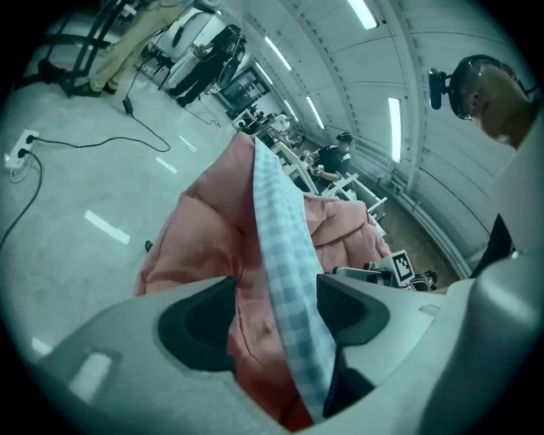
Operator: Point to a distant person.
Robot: (332,152)
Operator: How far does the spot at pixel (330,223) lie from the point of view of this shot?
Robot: roughly 493 millimeters
